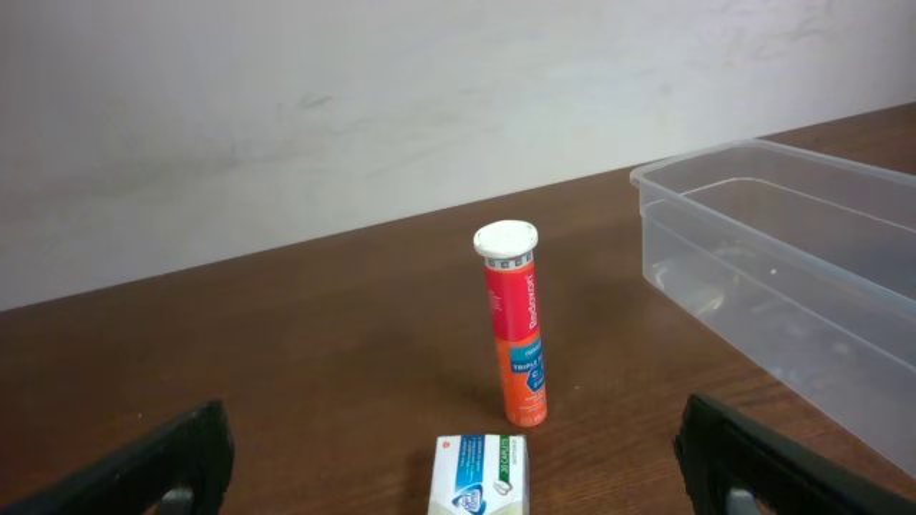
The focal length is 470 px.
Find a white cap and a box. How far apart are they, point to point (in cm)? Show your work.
White cap: pixel (504, 238), depth ≈ 24.3 cm
Box: pixel (478, 487), depth ≈ 24.0 cm
Difference across the image ≈ 13.0 cm
Depth difference = 24.3 - 24.0 = 0.3 cm
Distance = √(difference across the image² + depth difference²) = √(13.0² + 0.3²) = 13.0 cm
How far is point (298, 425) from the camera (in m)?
0.337
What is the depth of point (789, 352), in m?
0.285
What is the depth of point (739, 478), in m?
0.076
